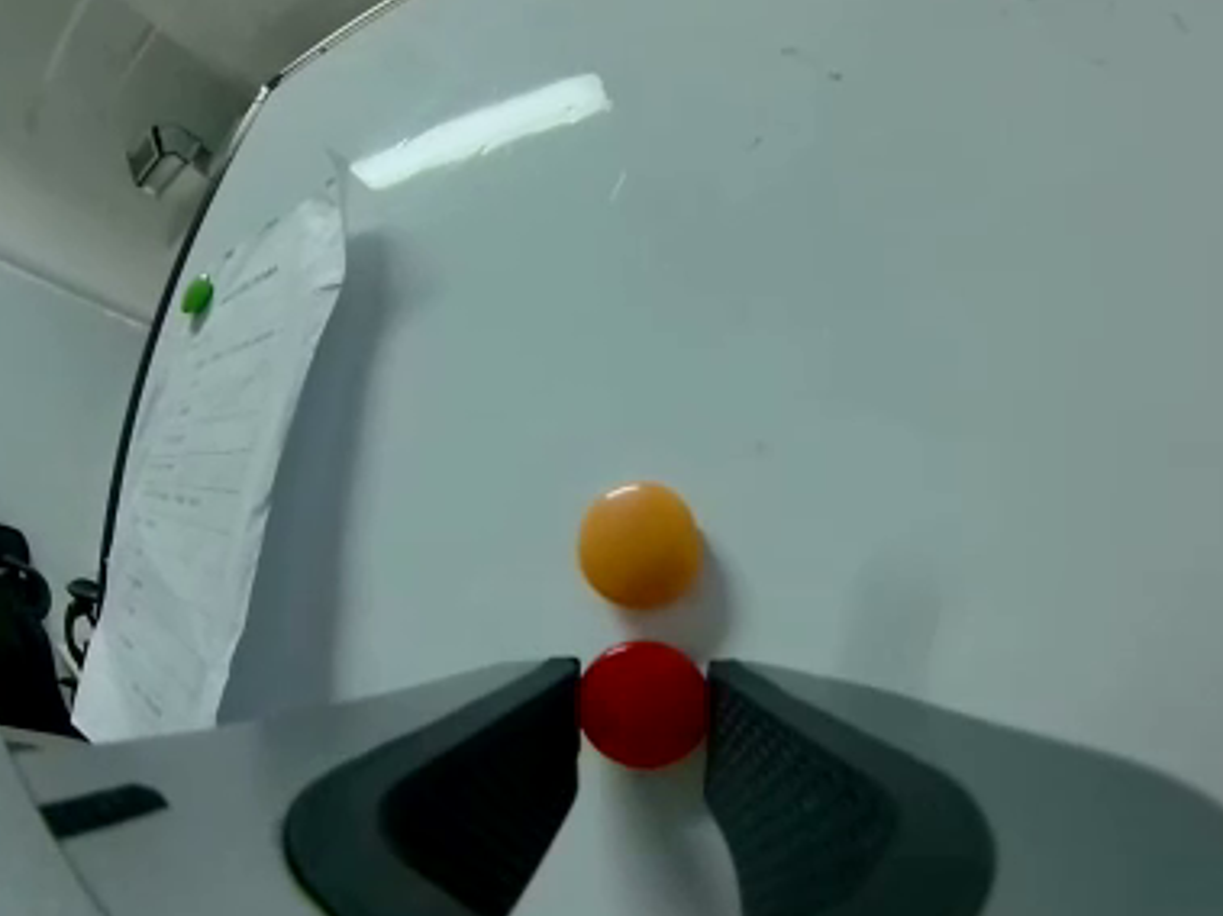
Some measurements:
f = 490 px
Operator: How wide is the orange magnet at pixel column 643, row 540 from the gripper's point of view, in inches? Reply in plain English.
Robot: About 1.1 inches across.
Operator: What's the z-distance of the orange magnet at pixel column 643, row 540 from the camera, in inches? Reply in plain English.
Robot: It's 4.2 inches away.
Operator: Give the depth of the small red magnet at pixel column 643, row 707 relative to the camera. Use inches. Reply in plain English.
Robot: The small red magnet at pixel column 643, row 707 sits about 4.1 inches away.
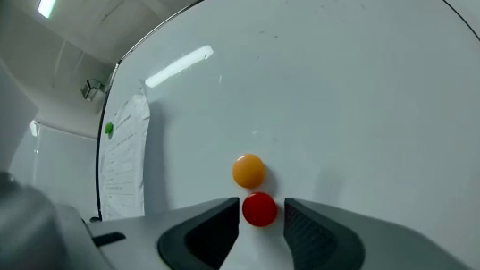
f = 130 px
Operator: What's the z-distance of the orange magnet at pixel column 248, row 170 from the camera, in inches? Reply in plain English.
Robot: It's 4.3 inches away.
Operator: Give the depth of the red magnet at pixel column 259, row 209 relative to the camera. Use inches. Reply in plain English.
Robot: The red magnet at pixel column 259, row 209 sits about 4.0 inches away.
